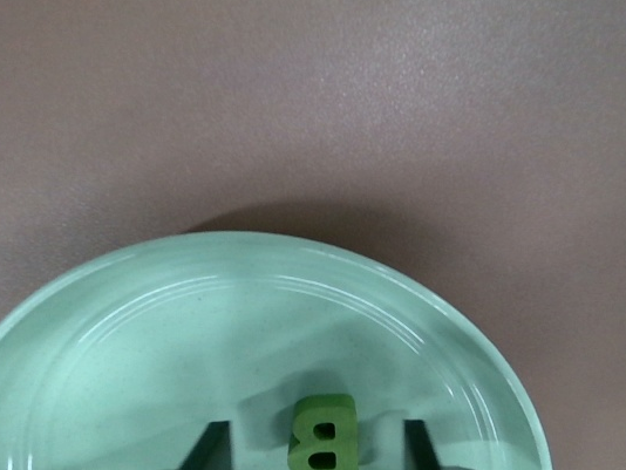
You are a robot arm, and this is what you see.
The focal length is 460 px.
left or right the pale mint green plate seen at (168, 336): left
